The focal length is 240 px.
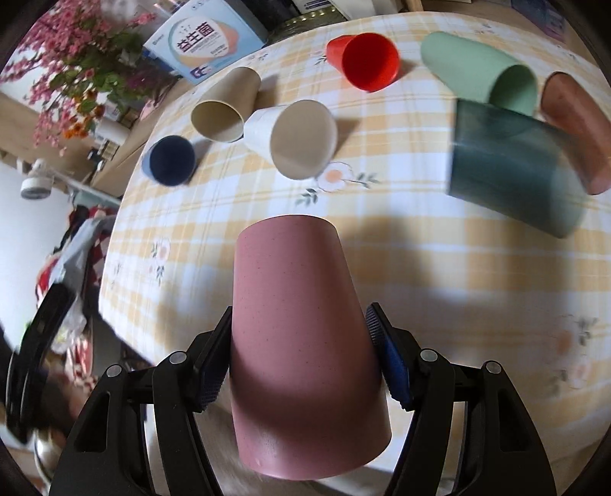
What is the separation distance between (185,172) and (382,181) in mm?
259

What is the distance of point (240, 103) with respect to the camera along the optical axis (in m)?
0.222

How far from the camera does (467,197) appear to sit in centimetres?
12.0

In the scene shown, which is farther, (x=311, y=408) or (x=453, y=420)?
(x=453, y=420)

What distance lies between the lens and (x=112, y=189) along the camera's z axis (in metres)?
1.171

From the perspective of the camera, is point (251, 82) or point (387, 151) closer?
point (387, 151)

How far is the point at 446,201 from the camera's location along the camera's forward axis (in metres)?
0.141

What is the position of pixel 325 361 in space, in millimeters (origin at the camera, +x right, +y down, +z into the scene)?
(8, 36, 72)

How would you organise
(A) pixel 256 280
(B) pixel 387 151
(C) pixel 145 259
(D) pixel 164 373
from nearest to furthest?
(D) pixel 164 373, (A) pixel 256 280, (B) pixel 387 151, (C) pixel 145 259

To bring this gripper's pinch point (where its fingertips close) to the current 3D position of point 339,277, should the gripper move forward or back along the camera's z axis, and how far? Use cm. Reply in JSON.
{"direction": "back", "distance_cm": 3.5}

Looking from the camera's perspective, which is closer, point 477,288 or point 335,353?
point 335,353

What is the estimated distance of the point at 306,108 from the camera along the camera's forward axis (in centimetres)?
15.2

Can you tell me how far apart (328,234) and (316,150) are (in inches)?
4.26

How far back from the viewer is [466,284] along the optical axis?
0.404 feet

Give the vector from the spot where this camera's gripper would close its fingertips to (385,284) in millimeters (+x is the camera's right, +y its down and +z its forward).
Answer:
(54, -16, 19)

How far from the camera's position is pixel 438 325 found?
0.125 meters

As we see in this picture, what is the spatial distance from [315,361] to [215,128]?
0.985 ft

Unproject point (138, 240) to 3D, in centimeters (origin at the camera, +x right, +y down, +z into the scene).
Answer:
(-27.7, -2.2, 33.3)

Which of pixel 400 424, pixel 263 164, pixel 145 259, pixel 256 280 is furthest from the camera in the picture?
pixel 145 259

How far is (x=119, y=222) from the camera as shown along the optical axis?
1.375 feet

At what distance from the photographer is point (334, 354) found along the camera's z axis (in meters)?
0.074

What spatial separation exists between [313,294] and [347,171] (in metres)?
0.133

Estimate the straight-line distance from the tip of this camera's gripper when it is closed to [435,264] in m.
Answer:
0.091

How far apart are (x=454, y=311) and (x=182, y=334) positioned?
0.834ft

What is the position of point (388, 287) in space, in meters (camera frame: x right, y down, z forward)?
(0.057, 0.023, 0.147)

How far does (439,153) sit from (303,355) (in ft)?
0.567

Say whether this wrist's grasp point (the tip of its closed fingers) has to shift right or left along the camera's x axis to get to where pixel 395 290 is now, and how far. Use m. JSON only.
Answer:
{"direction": "right", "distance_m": 0.060}
